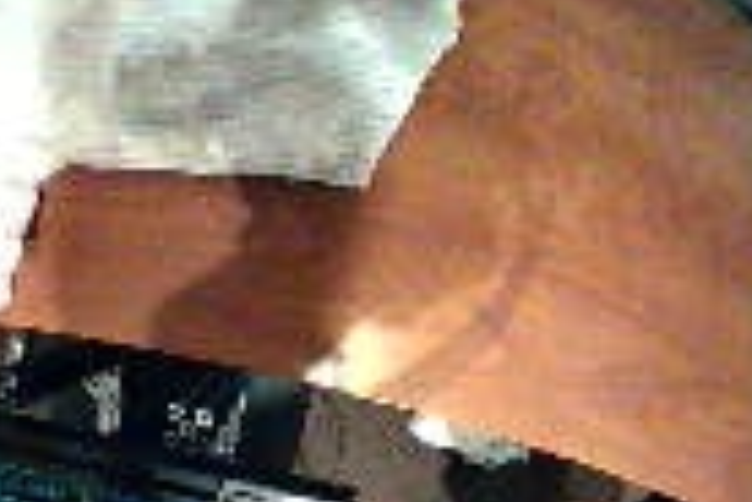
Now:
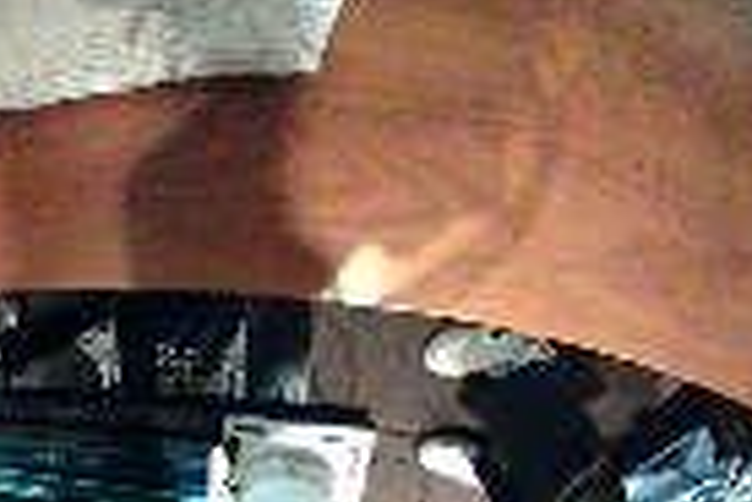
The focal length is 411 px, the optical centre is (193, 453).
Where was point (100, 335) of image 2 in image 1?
[107, 380]
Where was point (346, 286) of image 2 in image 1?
[358, 382]
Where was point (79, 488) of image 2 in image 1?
out of view
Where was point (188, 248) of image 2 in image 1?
[224, 326]
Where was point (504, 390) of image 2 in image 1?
[489, 488]
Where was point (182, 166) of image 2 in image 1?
[232, 253]
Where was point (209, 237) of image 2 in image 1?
[245, 320]
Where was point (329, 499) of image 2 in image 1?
out of view
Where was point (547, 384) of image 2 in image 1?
[526, 481]
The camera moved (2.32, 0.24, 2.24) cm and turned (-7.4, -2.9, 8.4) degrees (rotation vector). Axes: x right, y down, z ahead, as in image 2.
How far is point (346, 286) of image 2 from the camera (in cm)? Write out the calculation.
Same point in image 1: (358, 382)
Lens distortion: too large to triangulate
Depth ≈ 23.2 cm
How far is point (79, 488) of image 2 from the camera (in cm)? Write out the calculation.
Same point in image 1: out of view, so can't triangulate
Depth ≈ 45.2 cm
